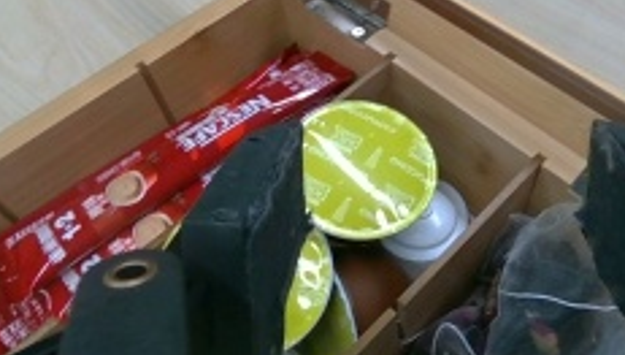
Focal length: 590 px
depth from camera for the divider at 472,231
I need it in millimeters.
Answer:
~179 mm
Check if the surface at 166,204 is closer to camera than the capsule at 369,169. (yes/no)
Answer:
no
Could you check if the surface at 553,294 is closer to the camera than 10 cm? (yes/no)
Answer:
no
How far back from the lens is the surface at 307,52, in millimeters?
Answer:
~275 mm
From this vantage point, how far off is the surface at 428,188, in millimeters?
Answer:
~196 mm
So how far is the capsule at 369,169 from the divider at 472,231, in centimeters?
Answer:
~4.0 cm
